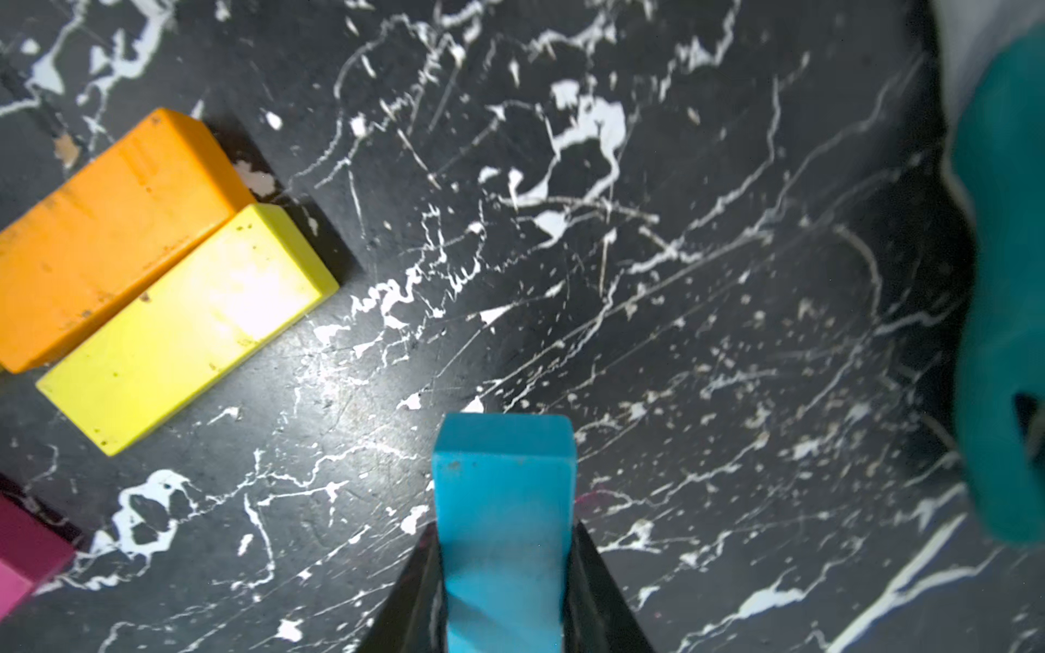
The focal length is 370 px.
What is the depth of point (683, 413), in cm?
13.5
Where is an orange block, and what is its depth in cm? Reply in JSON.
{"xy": [150, 198], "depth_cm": 9.9}
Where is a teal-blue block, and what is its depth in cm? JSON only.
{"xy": [502, 459], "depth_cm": 7.1}
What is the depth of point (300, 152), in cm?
11.0
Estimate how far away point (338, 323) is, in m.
0.122
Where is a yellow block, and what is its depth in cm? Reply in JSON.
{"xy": [252, 279], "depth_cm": 10.5}
